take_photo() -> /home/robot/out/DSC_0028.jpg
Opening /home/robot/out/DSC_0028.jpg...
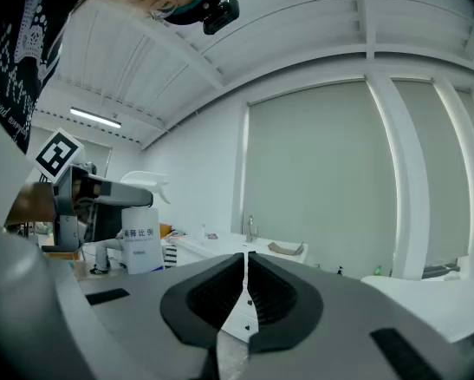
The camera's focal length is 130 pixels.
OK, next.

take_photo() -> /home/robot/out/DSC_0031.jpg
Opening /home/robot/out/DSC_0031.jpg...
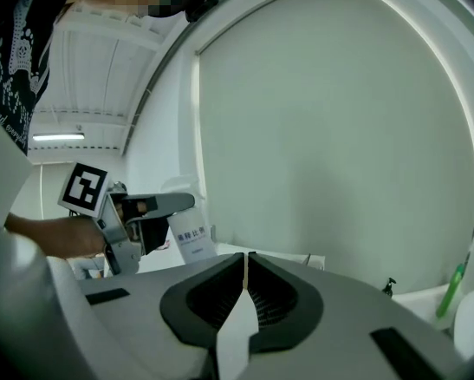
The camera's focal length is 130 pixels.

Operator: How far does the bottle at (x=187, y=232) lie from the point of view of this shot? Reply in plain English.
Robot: Somewhere near 0.20m.
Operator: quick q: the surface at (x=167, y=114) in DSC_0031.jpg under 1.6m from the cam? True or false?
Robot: True.
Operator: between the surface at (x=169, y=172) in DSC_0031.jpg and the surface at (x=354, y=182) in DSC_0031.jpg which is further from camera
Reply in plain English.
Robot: the surface at (x=169, y=172) in DSC_0031.jpg
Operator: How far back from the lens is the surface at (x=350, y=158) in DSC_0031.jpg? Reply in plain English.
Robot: Around 0.39m.
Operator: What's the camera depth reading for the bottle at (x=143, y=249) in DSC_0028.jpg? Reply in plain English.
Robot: Close to 0.15m.
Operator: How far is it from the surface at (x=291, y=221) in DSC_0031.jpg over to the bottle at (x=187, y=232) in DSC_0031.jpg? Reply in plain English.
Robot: About 0.51m, straight-line.
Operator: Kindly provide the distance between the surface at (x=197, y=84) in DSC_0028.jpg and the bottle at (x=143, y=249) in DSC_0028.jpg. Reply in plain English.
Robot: My estimate is 2.36m.
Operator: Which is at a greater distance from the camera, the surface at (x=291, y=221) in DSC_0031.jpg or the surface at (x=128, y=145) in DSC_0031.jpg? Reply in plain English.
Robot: The surface at (x=128, y=145) in DSC_0031.jpg is further away.
